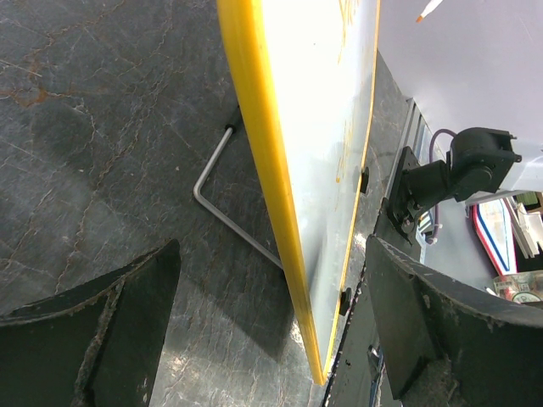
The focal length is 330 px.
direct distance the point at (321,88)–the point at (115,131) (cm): 14.7
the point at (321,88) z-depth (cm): 12.0
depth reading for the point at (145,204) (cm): 21.0
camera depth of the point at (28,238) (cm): 16.0
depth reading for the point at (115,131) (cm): 20.8
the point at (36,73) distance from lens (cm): 18.4
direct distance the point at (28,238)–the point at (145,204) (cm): 6.5
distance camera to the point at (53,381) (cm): 6.4
